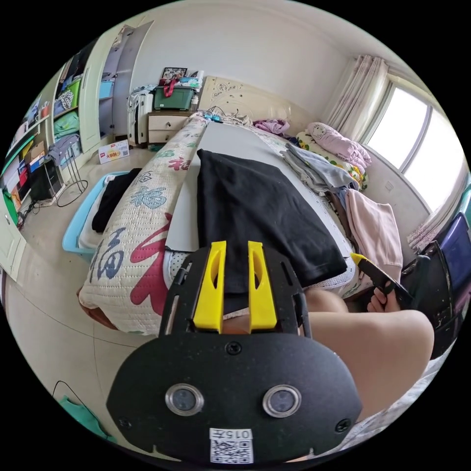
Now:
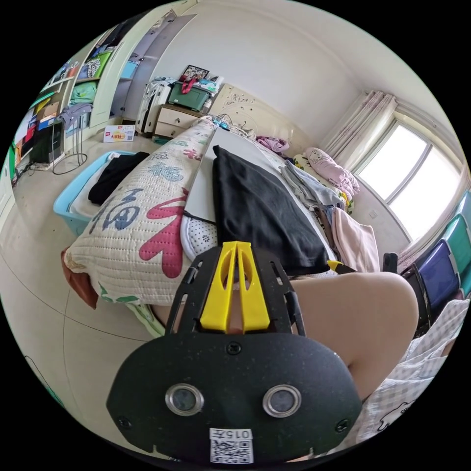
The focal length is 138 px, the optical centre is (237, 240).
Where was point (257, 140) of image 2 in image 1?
[255, 125]
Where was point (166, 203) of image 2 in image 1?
[148, 239]
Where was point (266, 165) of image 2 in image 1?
[265, 154]
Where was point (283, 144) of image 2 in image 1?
[283, 124]
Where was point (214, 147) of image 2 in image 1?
[198, 151]
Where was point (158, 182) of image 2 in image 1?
[140, 214]
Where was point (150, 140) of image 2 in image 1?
[146, 149]
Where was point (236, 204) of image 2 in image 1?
[221, 223]
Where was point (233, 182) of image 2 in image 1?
[219, 193]
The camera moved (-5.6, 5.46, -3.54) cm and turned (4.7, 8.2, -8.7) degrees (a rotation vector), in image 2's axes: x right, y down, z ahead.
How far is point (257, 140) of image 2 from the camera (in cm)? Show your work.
In image 1: (255, 125)
Lens distortion: too large to triangulate
Depth by eye: about 185.4 cm
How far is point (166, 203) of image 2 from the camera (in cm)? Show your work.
In image 1: (148, 239)
Lens distortion: too large to triangulate
Depth by eye: about 22.0 cm
